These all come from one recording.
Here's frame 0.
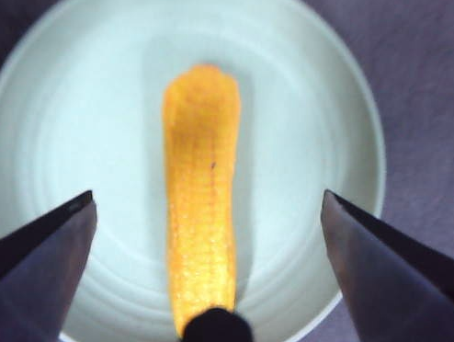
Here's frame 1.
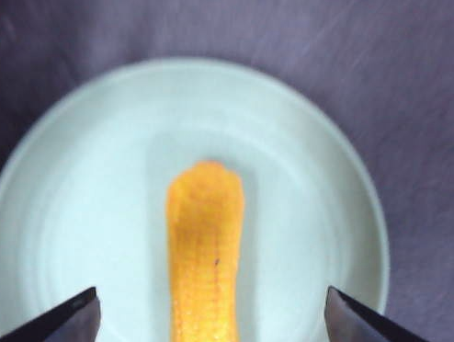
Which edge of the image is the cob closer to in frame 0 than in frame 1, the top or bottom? top
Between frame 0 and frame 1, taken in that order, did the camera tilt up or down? up
